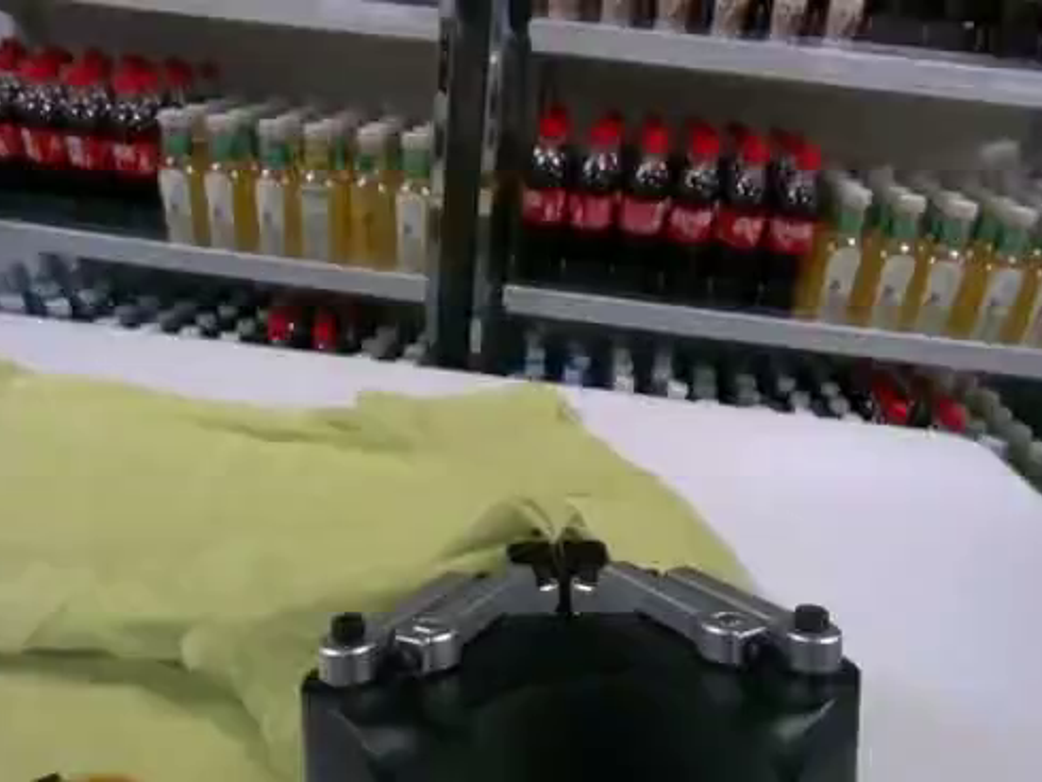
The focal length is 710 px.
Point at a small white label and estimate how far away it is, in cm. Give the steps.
Location: (894, 285)
Edges: (880, 328), (902, 255)
Size in pixels = sqrt((902 - 880)**2 + (328 - 255)**2) = 76 px
Real size ~ 10.7 cm
Distance from the camera = focal length * real size / size in pixels = 710 * 10.7 / 76 = 100.0 cm
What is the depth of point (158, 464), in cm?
40.6
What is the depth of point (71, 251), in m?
1.080
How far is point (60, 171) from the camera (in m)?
1.060
